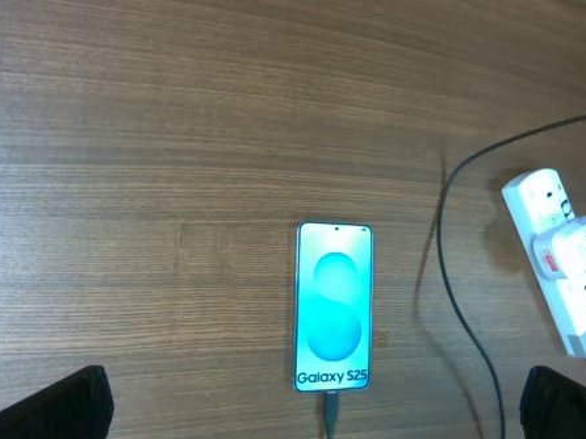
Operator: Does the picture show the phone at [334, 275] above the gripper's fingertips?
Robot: Yes.
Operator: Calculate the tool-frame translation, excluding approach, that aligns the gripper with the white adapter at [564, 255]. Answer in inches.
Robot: Shift 9.1 in to the right and 4.8 in down.
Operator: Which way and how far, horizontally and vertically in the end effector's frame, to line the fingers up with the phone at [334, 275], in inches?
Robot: The alignment correction needed for the phone at [334, 275] in the gripper frame is 0.5 in to the right and 4.9 in down.
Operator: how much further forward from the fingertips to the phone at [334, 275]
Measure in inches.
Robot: Still 10.0 in.
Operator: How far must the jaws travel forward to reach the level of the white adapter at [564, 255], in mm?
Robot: 285 mm.
